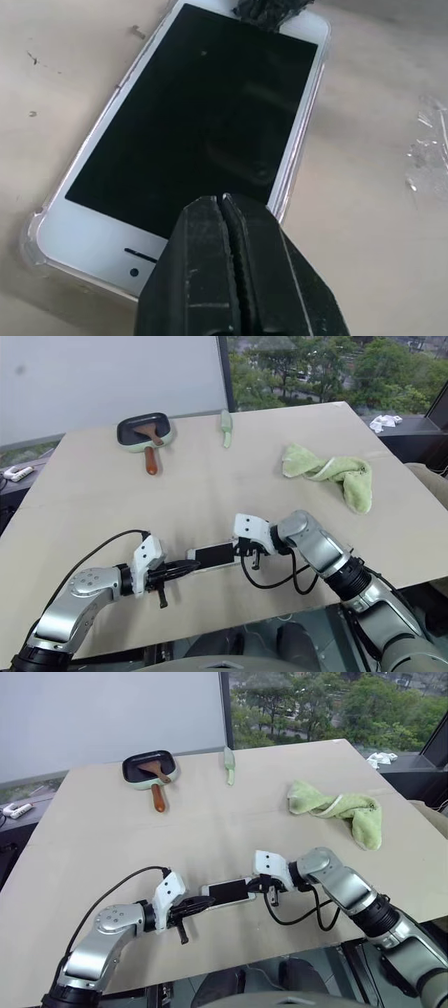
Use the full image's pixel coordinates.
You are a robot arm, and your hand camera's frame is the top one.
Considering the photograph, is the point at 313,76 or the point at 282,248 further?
the point at 313,76

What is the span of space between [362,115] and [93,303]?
0.106 meters

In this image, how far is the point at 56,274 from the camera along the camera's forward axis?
3.71 inches

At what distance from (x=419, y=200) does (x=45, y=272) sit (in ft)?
0.356

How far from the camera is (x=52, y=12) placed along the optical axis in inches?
5.71

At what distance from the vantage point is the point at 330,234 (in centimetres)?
11.7

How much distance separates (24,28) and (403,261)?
14.1cm

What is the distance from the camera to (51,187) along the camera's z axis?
10.8 centimetres

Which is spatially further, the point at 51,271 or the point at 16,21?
the point at 16,21

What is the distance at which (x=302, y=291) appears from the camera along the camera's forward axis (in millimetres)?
64

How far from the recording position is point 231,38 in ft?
0.489

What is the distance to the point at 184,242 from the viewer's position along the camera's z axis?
73mm

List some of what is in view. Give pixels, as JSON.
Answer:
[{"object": "clear plastic phone case", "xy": [36, 249]}]

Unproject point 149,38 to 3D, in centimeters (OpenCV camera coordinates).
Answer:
(-2.7, -4.6, 14.7)

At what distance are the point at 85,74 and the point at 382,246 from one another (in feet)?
0.342

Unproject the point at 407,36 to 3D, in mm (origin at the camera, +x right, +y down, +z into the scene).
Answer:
(73, -53, 176)

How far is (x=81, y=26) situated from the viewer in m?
0.144

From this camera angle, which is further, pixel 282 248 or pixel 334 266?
pixel 334 266
